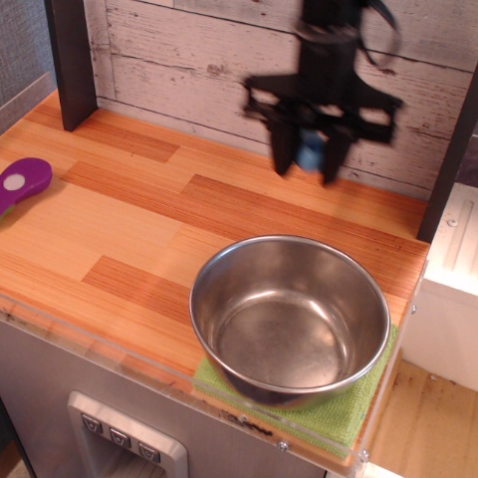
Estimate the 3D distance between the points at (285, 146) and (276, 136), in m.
0.009
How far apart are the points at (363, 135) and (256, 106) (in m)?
0.074
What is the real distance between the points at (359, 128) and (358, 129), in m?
0.001
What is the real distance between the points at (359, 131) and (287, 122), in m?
0.047
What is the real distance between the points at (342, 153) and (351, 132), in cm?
1.8
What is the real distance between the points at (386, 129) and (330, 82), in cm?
5.0
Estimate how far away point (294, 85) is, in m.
0.393
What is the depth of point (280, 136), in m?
0.407
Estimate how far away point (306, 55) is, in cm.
36.2
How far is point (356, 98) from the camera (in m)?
0.379
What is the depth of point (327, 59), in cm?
35.9
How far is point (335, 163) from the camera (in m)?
0.404
